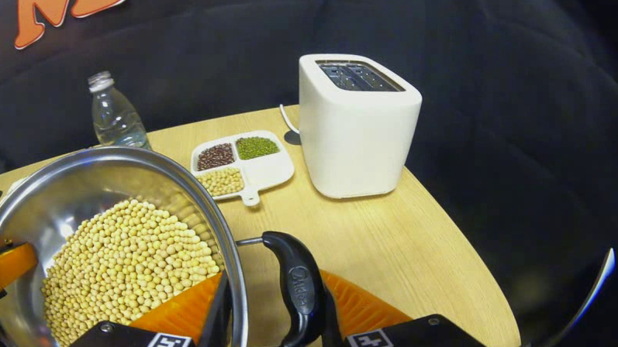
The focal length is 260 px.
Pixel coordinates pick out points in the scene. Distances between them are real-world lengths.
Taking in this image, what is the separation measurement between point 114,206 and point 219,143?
261mm

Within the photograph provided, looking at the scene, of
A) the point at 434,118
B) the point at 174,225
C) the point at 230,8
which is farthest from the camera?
the point at 434,118

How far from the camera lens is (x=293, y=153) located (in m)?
0.414

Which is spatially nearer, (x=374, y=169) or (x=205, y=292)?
(x=205, y=292)

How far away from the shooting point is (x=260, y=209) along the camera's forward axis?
0.311m

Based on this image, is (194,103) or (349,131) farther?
(194,103)

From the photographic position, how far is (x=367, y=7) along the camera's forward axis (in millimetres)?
468

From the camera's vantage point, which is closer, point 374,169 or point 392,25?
point 374,169

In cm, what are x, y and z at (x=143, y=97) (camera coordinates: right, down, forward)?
(-39.3, -21.0, 47.5)

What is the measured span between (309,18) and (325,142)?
42.3 centimetres

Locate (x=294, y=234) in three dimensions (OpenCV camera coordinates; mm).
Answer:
(-15, 80, 280)

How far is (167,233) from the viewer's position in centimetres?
17.3

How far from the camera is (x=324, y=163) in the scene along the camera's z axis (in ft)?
0.958

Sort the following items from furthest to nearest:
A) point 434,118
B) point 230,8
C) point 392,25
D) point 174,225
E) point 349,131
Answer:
point 434,118 > point 392,25 > point 230,8 > point 349,131 > point 174,225

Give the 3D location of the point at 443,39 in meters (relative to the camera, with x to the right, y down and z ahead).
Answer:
(0.383, -0.389, 0.493)

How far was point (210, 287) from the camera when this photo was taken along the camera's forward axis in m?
0.106

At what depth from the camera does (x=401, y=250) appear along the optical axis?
10.25 inches

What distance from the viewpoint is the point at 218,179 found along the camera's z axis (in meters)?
0.329

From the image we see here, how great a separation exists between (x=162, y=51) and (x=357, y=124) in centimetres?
47.9

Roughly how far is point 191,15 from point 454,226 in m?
0.642

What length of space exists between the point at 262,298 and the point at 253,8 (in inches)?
23.37

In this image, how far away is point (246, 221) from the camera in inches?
11.63

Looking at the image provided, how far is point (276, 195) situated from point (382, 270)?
0.583ft
